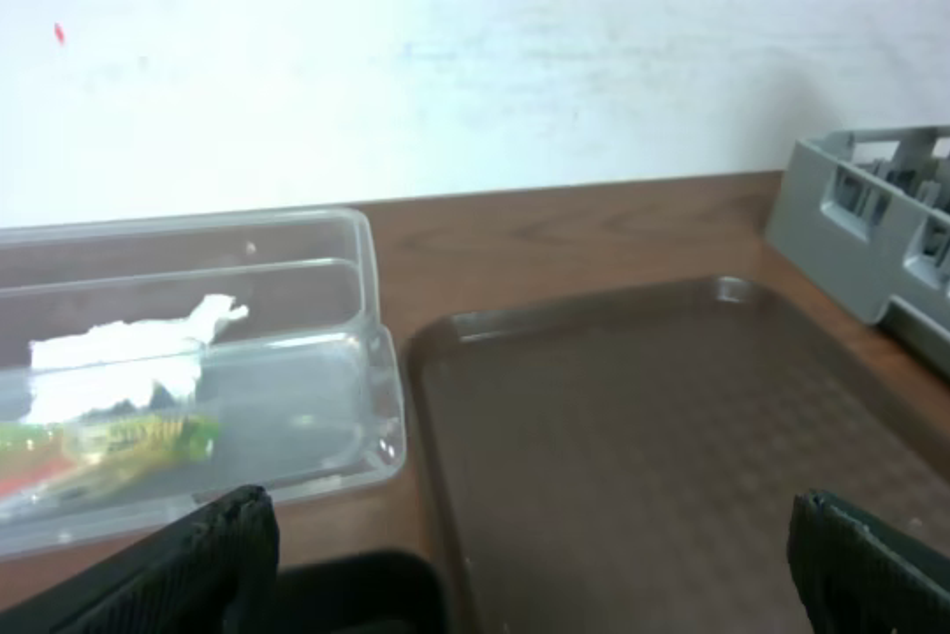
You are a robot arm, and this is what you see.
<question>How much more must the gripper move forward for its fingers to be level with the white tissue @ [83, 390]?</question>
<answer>~21.3 cm</answer>
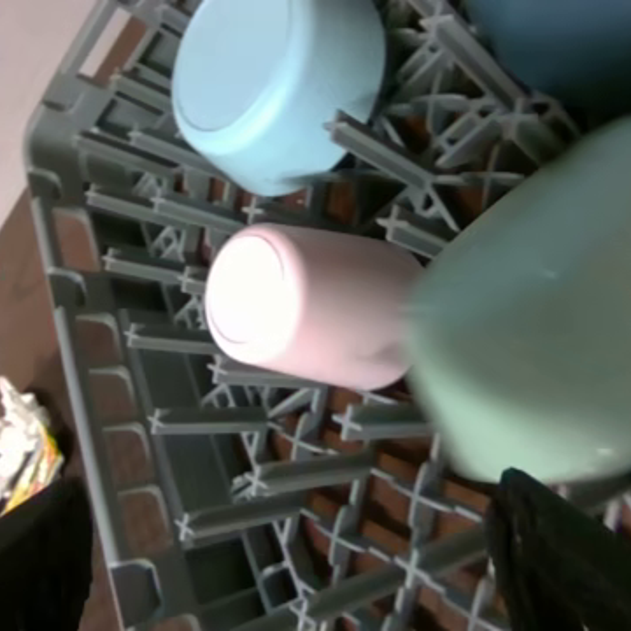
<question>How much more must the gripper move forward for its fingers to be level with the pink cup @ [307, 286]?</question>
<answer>~12.9 cm</answer>
